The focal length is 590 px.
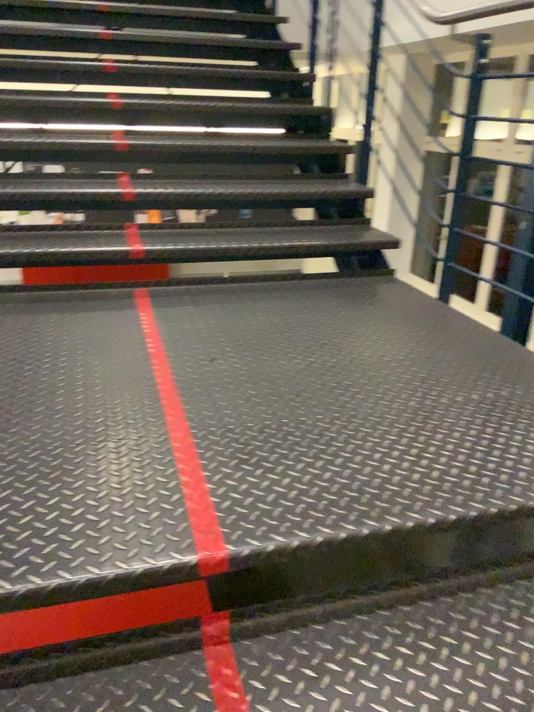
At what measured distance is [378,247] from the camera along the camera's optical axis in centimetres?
264

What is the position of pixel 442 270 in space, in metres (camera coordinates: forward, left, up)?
(2.40, -0.72, 0.32)

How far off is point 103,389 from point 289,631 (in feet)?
2.48

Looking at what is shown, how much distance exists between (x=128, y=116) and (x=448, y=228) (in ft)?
5.65

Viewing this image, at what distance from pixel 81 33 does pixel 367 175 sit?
71.5 inches

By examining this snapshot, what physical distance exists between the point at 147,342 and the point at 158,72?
216 cm

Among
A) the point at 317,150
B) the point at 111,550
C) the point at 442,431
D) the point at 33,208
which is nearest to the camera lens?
the point at 111,550

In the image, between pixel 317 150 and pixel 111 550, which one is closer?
pixel 111 550

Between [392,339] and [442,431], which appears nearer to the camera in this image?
[442,431]

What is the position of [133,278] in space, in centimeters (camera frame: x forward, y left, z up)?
(233, 52, 28)

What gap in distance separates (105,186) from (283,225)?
825 mm

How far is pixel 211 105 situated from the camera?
3090 mm

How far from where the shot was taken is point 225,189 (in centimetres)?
281

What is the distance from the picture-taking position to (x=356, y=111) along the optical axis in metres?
3.00

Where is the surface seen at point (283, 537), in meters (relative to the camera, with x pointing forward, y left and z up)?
(1.02, -0.03, -0.33)

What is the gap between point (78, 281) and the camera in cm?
229

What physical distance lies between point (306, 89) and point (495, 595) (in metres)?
3.11

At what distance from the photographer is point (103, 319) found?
1982mm

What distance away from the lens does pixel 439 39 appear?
7.70ft

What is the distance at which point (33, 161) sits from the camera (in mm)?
2668

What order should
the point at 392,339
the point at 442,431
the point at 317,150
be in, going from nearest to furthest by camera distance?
the point at 442,431, the point at 392,339, the point at 317,150

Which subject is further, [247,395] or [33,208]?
[33,208]

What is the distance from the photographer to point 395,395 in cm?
153
